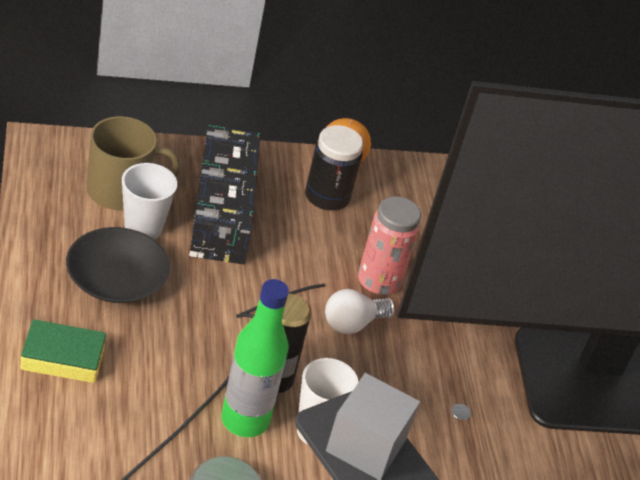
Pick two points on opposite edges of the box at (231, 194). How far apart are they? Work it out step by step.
Real span ~ 7.7 cm
Edges: (198, 190), (254, 198)
Span in pixels = sqrt((254 - 198)**2 + (198 - 190)**2) = 57 px
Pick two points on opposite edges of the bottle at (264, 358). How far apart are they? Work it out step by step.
Real span ~ 5.9 cm
Edges: (234, 352), (284, 363)
Span in pixels = sqrt((284 - 234)**2 + (363 - 352)**2) = 51 px
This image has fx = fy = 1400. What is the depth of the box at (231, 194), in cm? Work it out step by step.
Distance = focal length * real span / span in pixels = 1400 * 7.7 / 57 = 189.1 cm
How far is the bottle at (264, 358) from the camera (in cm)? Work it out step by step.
Distance = focal length * real span / span in pixels = 1400 * 5.9 / 51 = 162.0 cm
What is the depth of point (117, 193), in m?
1.896
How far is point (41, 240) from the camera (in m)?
1.852
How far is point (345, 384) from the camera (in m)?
1.671
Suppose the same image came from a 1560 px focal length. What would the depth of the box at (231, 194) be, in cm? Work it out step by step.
Distance = focal length * real span / span in pixels = 1560 * 7.7 / 57 = 210.7 cm
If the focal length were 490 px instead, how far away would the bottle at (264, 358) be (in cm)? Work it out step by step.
Distance = focal length * real span / span in pixels = 490 * 5.9 / 51 = 56.7 cm
